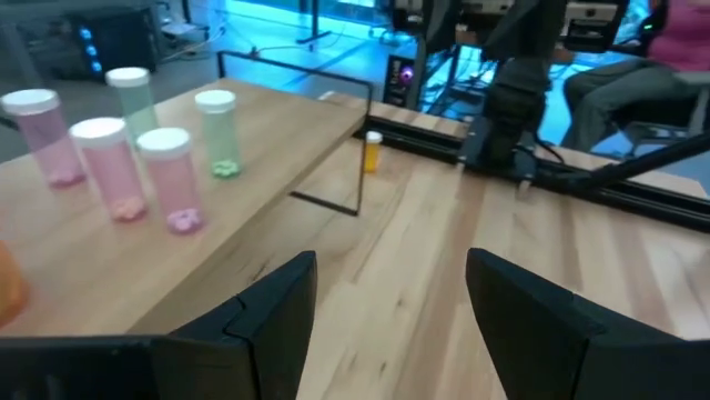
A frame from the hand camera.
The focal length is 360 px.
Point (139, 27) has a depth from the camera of 284.6 cm.
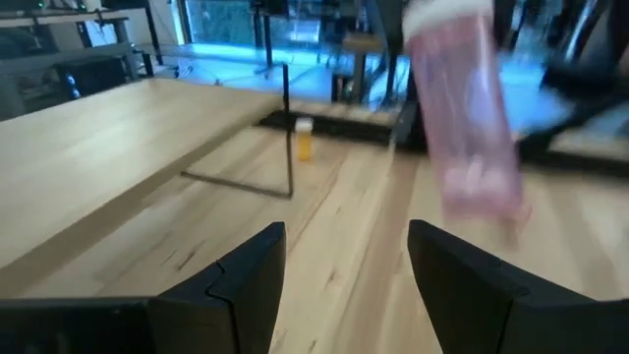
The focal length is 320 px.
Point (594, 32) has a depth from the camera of 235.4 cm.
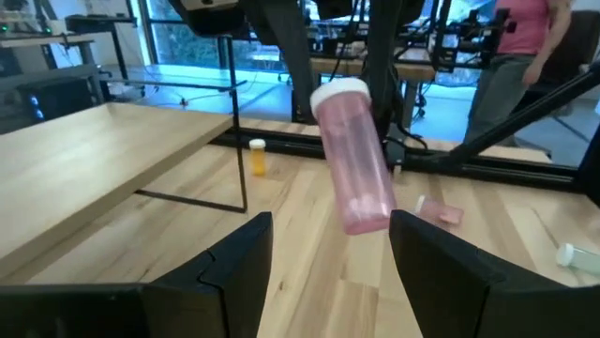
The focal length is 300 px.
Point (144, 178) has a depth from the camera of 25.2 cm.
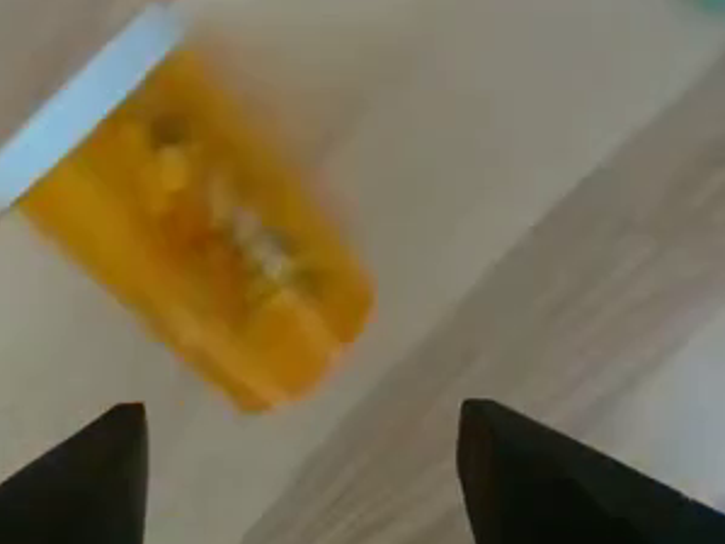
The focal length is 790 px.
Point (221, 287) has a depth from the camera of 14.6 cm.
